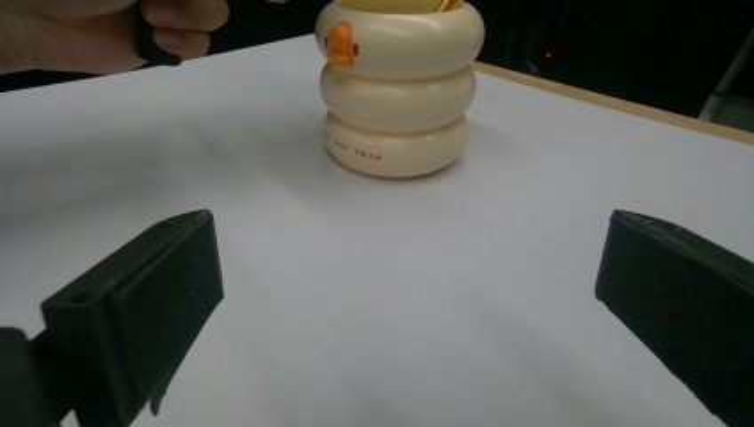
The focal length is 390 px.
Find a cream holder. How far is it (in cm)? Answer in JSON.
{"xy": [397, 88], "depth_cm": 21.5}
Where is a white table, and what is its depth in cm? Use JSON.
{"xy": [383, 301], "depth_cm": 17.5}
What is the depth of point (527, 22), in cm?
168.3
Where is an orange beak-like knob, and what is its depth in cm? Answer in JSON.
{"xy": [338, 45], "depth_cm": 20.5}
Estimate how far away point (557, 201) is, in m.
0.24
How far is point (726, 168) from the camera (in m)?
0.27
